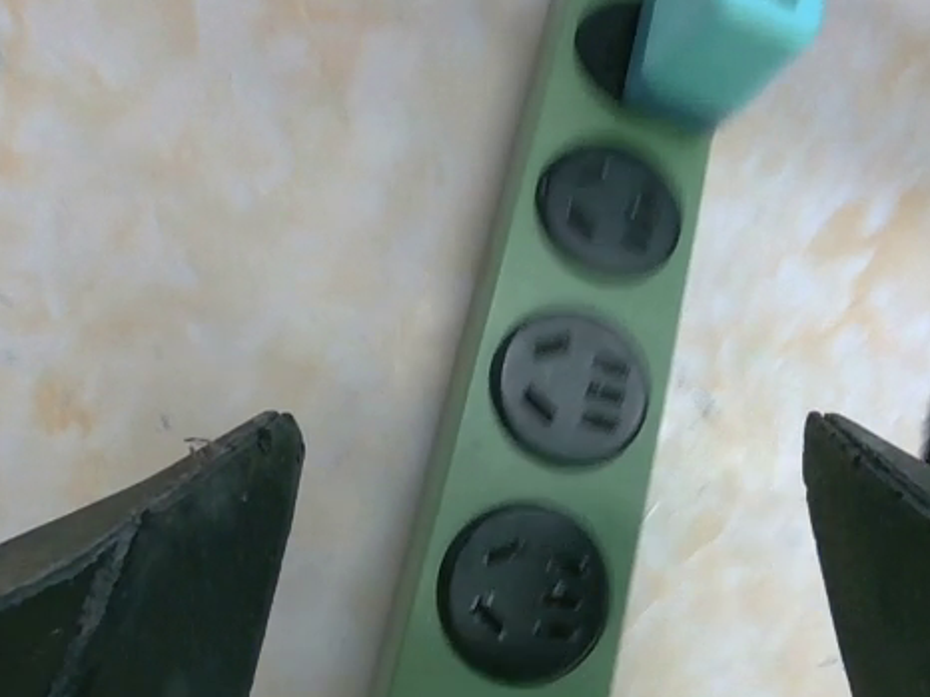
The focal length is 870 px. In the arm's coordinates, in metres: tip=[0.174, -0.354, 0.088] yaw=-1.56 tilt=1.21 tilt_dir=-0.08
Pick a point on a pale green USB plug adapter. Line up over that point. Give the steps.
Pale green USB plug adapter: pixel (731, 12)
Spot straight below the gripper: (506, 470)
Gap right in the image: about 0.034 m
Gap up in the image: about 0.085 m
Image right, in the arm's axes = (cos(yaw), sin(yaw)) = (cos(-1.56), sin(-1.56)) = (0.011, -1.000)
Image up, in the arm's axes = (-sin(yaw), cos(yaw)) = (1.000, 0.011)
Move = gap right * image right + gap up * image up = 0.034 * (0.011, -1.000) + 0.085 * (1.000, 0.011) = (0.085, -0.033) m
New position = tip + move = (0.174, -0.354) + (0.085, -0.033) = (0.259, -0.387) m
Distance to move = sqrt(0.085^2 + (-0.033)^2) = 0.091 m
Already lined up (within 0.02 m)? 0.091 >= 0.02, so no
